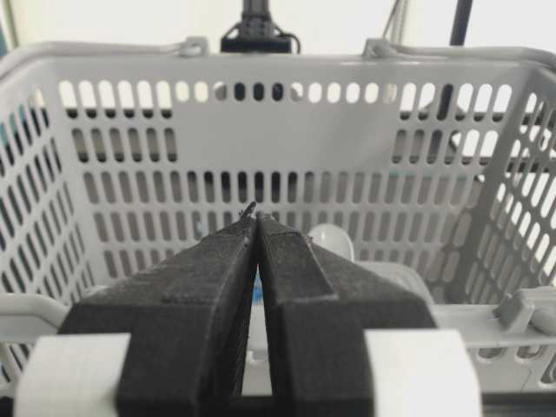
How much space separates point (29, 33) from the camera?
114.1cm

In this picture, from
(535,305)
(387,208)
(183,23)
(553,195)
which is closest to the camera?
(535,305)

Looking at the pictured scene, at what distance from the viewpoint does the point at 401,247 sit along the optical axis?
58.0 centimetres

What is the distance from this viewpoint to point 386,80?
0.482 meters

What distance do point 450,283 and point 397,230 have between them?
0.078 meters

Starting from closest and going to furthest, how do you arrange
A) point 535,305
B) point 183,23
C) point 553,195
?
1. point 535,305
2. point 553,195
3. point 183,23

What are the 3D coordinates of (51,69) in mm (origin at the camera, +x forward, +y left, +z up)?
(453, 178, 111)

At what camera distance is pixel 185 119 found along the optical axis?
1.669ft

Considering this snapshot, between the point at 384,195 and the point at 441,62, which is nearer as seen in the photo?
the point at 441,62

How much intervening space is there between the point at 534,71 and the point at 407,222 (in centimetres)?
18.9

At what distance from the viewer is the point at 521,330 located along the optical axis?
0.215 m

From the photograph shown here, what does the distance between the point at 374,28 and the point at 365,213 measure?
70.2cm

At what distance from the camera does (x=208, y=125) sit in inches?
20.17

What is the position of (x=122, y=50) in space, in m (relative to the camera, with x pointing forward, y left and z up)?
(0.456, 0.120, 0.127)

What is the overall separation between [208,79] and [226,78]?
1.6 centimetres

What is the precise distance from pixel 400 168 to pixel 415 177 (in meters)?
0.021

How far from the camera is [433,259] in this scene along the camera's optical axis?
581 mm

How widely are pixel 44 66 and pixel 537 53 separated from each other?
0.417 meters

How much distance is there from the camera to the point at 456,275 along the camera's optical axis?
57.4 centimetres

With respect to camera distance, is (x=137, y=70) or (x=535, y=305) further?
(x=137, y=70)

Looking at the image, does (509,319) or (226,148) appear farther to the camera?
(226,148)

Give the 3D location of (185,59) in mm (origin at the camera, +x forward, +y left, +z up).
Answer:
(462, 69, 122)

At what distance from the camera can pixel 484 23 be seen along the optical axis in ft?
3.934
